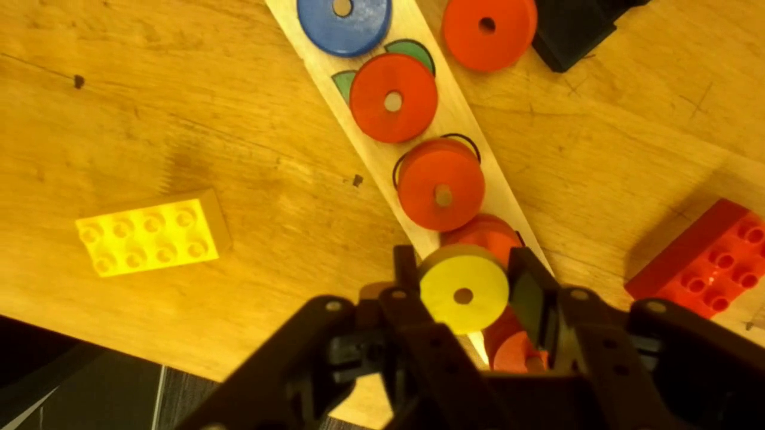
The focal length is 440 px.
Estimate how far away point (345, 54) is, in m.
0.177
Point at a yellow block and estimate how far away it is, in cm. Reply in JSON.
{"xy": [168, 233], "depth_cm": 21.0}
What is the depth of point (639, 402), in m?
0.077
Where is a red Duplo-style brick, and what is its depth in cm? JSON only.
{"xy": [707, 267], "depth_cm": 20.4}
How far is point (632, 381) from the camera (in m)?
0.085
